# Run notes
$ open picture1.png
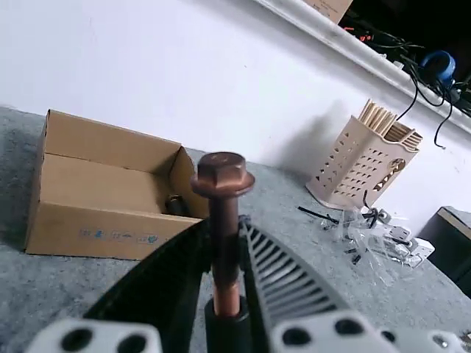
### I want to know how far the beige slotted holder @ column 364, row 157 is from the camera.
roughly 25 in

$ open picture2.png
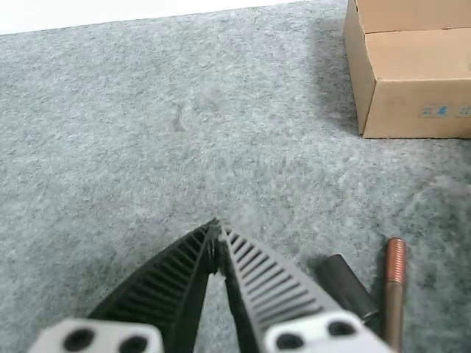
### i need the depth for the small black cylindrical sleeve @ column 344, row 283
roughly 7 in

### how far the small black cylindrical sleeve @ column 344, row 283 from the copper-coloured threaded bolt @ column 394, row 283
roughly 1 in

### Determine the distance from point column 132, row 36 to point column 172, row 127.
roughly 7 in

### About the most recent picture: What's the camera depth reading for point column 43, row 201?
roughly 10 in

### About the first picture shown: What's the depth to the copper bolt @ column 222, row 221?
roughly 4 in

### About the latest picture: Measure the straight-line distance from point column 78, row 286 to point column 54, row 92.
roughly 9 in

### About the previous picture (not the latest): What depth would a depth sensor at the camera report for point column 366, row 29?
roughly 29 in

